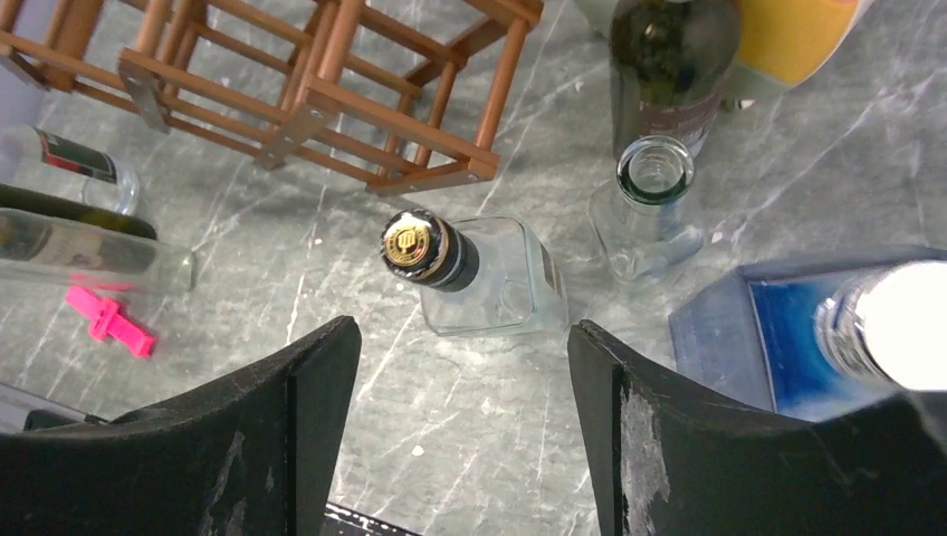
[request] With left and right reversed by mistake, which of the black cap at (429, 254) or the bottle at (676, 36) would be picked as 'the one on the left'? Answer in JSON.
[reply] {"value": "the bottle"}
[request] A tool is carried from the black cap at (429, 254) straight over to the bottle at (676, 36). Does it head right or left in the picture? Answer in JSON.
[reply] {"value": "right"}
